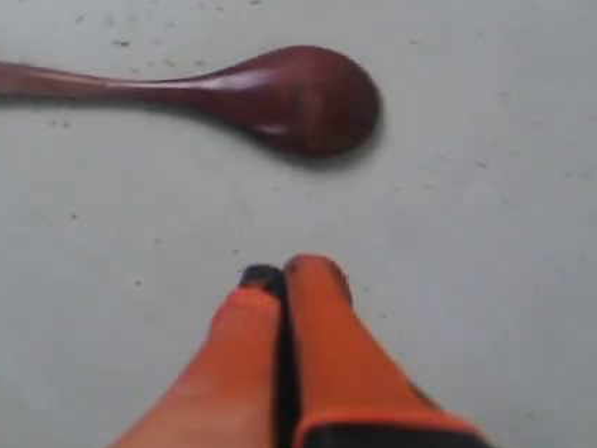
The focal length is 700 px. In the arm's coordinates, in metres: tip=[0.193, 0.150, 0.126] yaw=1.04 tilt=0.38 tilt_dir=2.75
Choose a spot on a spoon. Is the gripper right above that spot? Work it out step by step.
Spoon: at (151, 86)
Going straight down, the gripper lands at: (297, 227)
Error right in the image ≈ -0.055 m
Error up in the image ≈ 0.051 m
Image right, in the arm's axes = (cos(yaw), sin(yaw)) = (cos(1.04), sin(1.04)) = (0.506, 0.862)
Image up, in the arm's axes = (-sin(yaw), cos(yaw)) = (-0.862, 0.506)
Move = error right × image right + error up × image up = -0.055 × (0.506, 0.862) + 0.051 × (-0.862, 0.506) = (-0.072, -0.022) m
New position = tip + move = (0.193, 0.150) + (-0.072, -0.022) = (0.121, 0.128) m
Distance to move = √((-0.072)² + (-0.022)²) = 0.075 m
Lined up (within 0.02 m)? 0.075 ≥ 0.02, so no
